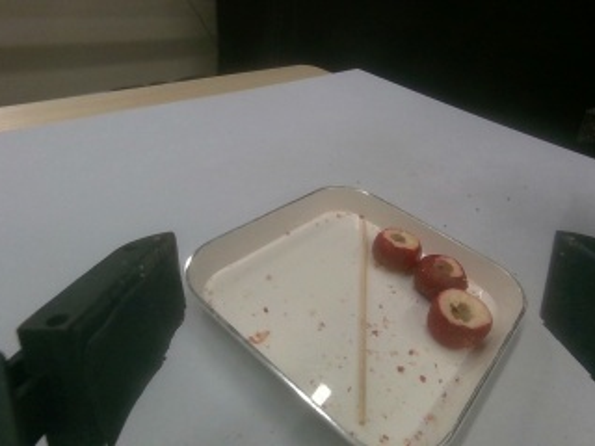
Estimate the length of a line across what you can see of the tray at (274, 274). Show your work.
Actual size ≈ 15.6 cm
Edge pixels: (220, 236), (480, 385)
Apparent size = √((480 - 220)² + (385 - 236)²) = 300 px
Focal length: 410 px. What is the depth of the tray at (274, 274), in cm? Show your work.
Depth = focal length × actual size / apparent size = 410 × 15.6 / 300 = 21.3 cm
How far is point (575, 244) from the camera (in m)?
0.081
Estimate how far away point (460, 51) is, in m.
0.759
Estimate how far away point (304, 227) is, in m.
0.273
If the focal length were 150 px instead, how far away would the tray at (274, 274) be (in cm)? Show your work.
Depth = focal length × actual size / apparent size = 150 × 15.6 / 300 = 7.8 cm
